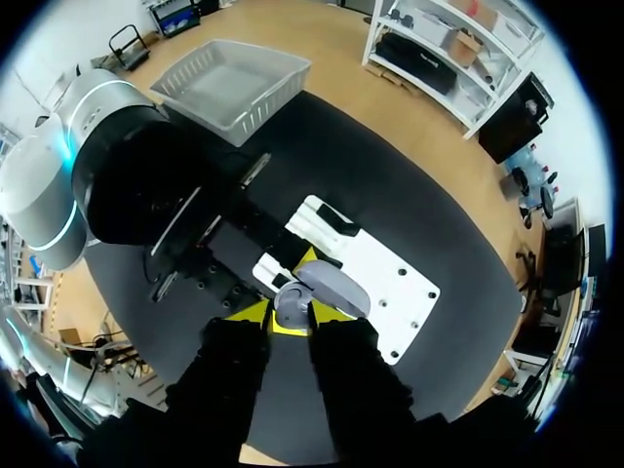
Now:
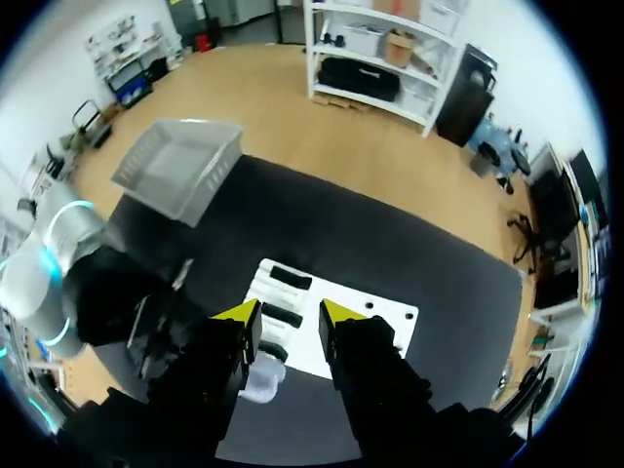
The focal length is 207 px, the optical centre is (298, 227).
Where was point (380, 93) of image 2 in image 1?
[435, 82]
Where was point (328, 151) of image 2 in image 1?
[370, 120]
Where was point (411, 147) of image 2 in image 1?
[451, 143]
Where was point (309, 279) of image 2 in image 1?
[356, 226]
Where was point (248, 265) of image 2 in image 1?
[291, 198]
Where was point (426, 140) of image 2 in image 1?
[466, 143]
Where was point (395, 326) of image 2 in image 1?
[418, 301]
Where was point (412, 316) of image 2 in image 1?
[435, 296]
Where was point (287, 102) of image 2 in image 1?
[339, 63]
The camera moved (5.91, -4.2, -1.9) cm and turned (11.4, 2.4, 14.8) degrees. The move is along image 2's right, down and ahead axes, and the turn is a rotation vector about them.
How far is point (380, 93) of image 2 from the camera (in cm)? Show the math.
Same point in image 1: (435, 82)
Lens distortion: too large to triangulate
Estimated depth ≈ 142.5 cm
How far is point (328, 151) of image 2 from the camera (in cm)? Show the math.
Same point in image 1: (370, 120)
Lens distortion: too large to triangulate
Estimated depth ≈ 144.6 cm
